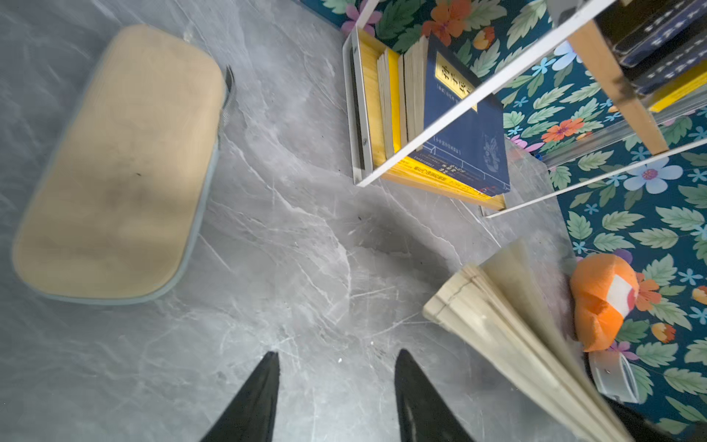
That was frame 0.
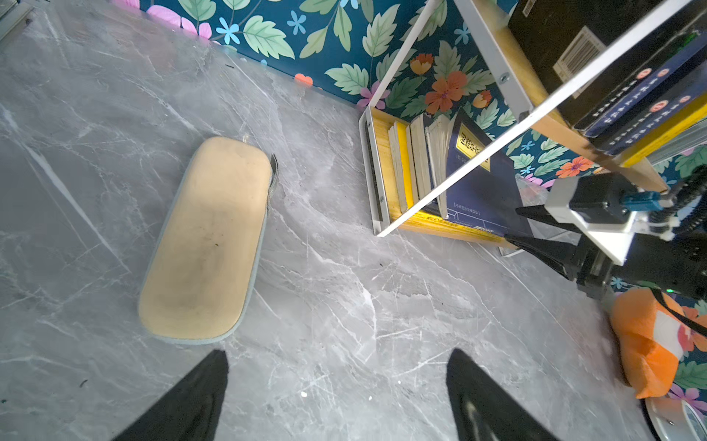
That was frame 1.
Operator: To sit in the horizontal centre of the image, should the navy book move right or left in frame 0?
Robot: left
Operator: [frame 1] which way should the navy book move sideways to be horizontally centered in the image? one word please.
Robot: left
